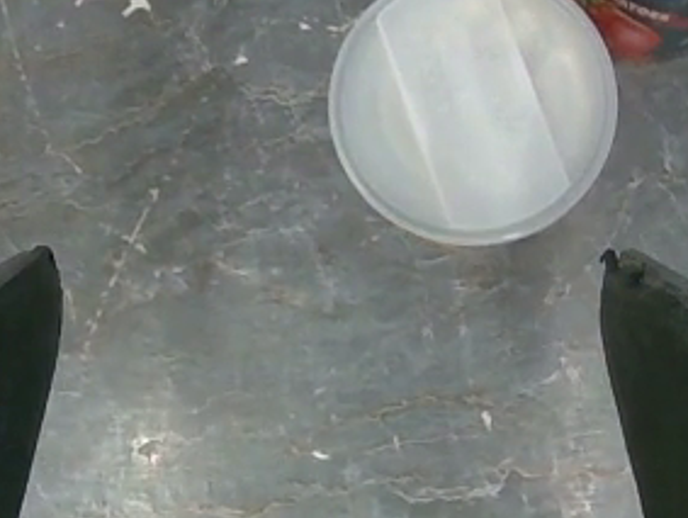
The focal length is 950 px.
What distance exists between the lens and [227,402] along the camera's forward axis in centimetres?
34.6

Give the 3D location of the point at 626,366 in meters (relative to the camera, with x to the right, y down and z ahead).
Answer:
(0.040, 0.015, 0.138)

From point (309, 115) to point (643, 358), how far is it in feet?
0.753

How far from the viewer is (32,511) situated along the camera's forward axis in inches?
13.96

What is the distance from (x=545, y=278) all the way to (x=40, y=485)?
198mm

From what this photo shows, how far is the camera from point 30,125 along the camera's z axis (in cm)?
35.7

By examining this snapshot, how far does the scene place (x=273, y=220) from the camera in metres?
0.345

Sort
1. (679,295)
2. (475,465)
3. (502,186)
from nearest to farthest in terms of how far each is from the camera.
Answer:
(679,295)
(502,186)
(475,465)

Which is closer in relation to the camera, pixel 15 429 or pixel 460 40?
pixel 15 429

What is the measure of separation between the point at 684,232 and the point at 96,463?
225 millimetres

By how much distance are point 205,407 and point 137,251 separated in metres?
0.062

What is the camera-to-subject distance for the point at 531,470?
33.2cm

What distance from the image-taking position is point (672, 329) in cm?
12.0

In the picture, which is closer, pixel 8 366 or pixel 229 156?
pixel 8 366

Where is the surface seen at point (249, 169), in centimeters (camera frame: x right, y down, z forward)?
(-3.5, -3.3, 34.6)

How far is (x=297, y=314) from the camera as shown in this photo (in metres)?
0.343

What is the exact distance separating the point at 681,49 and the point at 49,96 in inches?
9.05

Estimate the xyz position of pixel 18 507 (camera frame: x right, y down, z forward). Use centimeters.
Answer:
(-4.5, 3.4, 13.4)

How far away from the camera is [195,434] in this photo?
1.140 feet

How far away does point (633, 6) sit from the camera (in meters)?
0.266

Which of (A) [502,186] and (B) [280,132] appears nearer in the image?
(A) [502,186]

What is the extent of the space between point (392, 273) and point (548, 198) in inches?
5.14

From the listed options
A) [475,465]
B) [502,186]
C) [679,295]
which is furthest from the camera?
[475,465]
